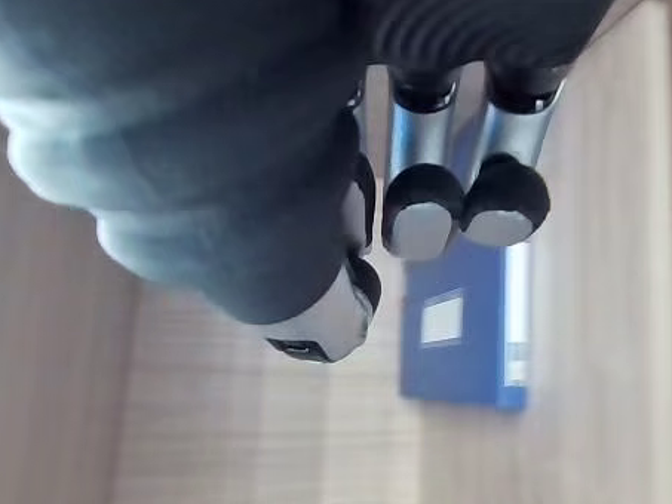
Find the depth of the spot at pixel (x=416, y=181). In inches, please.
In camera coordinates, the spot at pixel (x=416, y=181) has a depth of 4.8 inches.

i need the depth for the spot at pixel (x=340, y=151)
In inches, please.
The depth of the spot at pixel (x=340, y=151) is 2.7 inches.

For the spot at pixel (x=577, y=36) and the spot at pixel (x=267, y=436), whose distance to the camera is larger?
Of the spot at pixel (x=577, y=36) and the spot at pixel (x=267, y=436), the one farther from the camera is the spot at pixel (x=267, y=436).

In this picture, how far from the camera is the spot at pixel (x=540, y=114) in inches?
By my estimate, the spot at pixel (x=540, y=114) is 4.7 inches from the camera.

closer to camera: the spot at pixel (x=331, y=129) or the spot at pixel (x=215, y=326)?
Between the spot at pixel (x=331, y=129) and the spot at pixel (x=215, y=326), the lens is nearest to the spot at pixel (x=331, y=129).

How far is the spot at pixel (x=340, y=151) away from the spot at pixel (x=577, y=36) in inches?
Measured in 3D, the distance from the spot at pixel (x=340, y=151) to the spot at pixel (x=577, y=36) is 1.9 inches.

